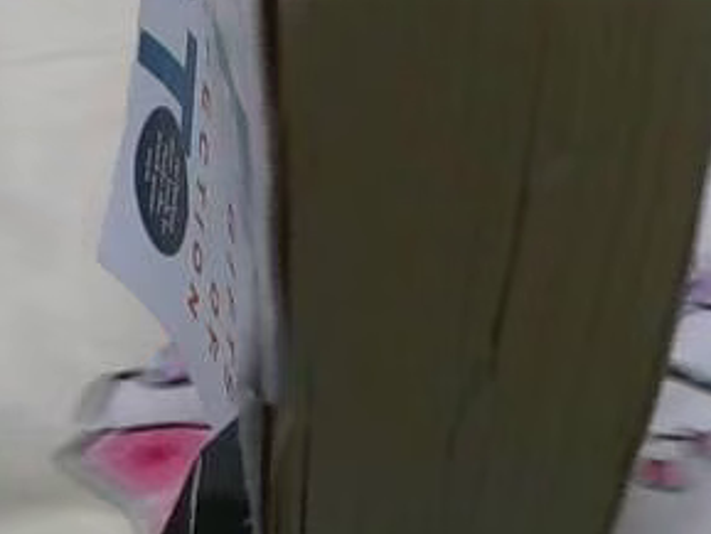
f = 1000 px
Looking at this photo, is the surface at <72, 360> farther from the camera than the surface at <402, 370>? Write 1 for yes and 0 for no.
Answer: 1
What distance is the surface at <687, 429> from the camera at in cm?
Answer: ~26.6 cm
Could you estimate how far the surface at <557, 173> is from the camera in cm?
Answer: ~5.0 cm
What's the z-distance of the surface at <52, 50> from the camera in cm?
Answer: ~31.0 cm
I want to know how far the surface at <419, 168> is from the camera. Give it in cm.
Answer: ~4.9 cm
Compute the depth of the surface at <616, 57> in camera coordinates. Give it in cm.
Answer: ~4.8 cm
How far is it from the surface at <557, 173> over to the surface at <687, 429> in cm?
Answer: ~23.3 cm
Measure the surface at <52, 50> to the surface at <419, 168>, straight line. Give it in cm.
Answer: ~28.7 cm
